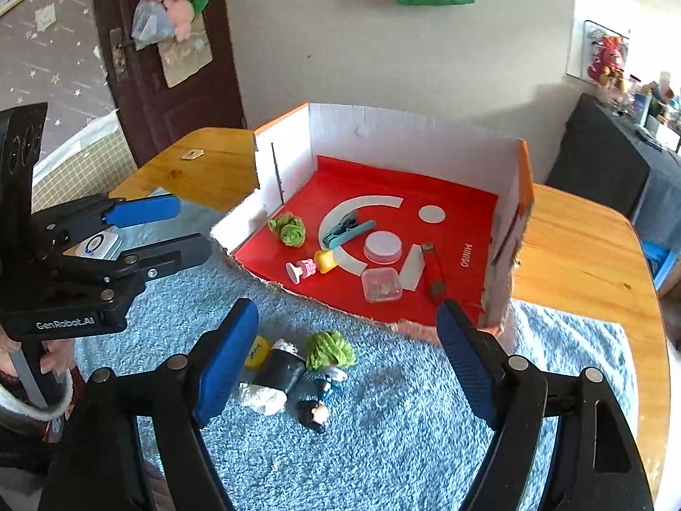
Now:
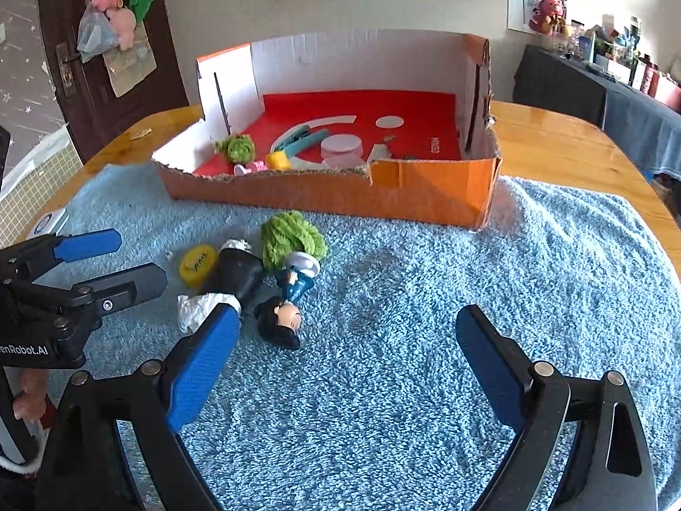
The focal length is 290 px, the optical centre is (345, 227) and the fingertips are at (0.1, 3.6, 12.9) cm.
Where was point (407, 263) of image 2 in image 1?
[411, 385]
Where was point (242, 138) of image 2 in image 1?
[294, 222]
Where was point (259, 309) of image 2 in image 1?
[300, 405]
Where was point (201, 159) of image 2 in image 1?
[255, 226]
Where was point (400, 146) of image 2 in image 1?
[435, 256]
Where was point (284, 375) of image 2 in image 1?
[311, 446]
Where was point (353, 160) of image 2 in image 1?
[389, 275]
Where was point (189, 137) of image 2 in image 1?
[244, 208]
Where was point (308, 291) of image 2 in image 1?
[336, 391]
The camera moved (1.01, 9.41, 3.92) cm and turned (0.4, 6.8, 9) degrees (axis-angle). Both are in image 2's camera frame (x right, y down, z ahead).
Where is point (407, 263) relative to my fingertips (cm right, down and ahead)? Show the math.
Match in image 1: (411, 385)
Lens distortion: too large to triangulate
Depth ≈ 16.5 cm
Right of the camera = (x - centre x) * depth / focal length = (407 - 345) * 16.5 / 290 = 3.5 cm
Down from the camera = (y - centre y) * depth / focal length = (263 - 227) * 16.5 / 290 = 2.0 cm
Offset = (right, down, depth) - fingertips = (3.5, 2.0, 16.5) - (0.1, 3.6, 12.9) = (3.4, -1.6, 3.6) cm
If I closed now, would that point be between the fingertips? no
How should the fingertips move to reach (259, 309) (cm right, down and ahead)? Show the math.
Match in image 1: (300, 405)
Lens distortion: too large to triangulate
Depth ≈ 13.4 cm
Right of the camera ≈ -4.2 cm
Down from the camera ≈ 4.0 cm
Offset = (right, down, depth) - fingertips = (-4.2, 4.0, 13.4) - (0.1, 3.6, 12.9) = (-4.3, 0.4, 0.5) cm
If I closed now, would that point be between the fingertips? maybe
